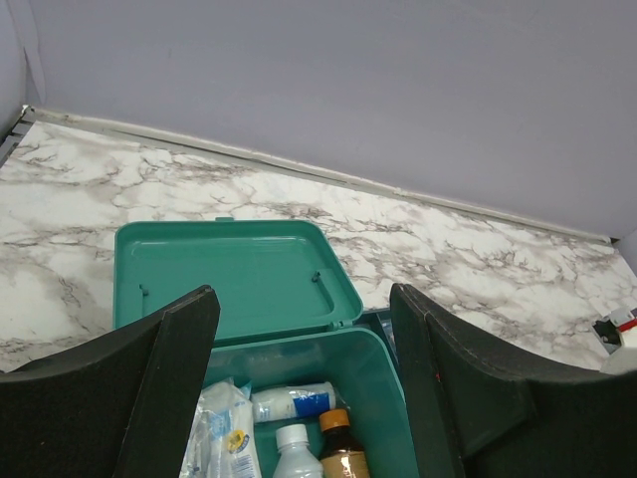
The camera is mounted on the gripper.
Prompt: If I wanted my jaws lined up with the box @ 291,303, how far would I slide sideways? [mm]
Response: left by 22 mm

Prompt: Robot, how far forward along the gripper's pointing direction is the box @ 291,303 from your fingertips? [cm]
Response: 12.1 cm

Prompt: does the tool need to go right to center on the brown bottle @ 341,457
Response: yep

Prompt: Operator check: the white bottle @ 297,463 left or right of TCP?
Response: left

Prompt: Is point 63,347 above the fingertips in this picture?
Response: nope

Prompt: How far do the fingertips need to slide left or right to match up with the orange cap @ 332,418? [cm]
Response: right by 1.8 cm

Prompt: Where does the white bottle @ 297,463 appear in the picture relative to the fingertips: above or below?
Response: below

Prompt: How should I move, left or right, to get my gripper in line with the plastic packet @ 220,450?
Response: left

